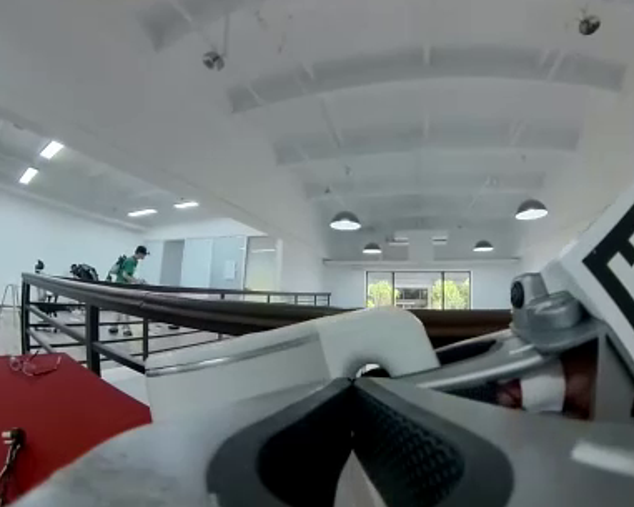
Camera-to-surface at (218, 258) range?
17.8 ft
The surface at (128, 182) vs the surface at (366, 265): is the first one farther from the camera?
no
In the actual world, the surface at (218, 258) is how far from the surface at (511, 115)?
19.9 ft
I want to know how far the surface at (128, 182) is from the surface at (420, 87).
18.2 ft
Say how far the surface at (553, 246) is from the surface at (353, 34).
18.7 ft
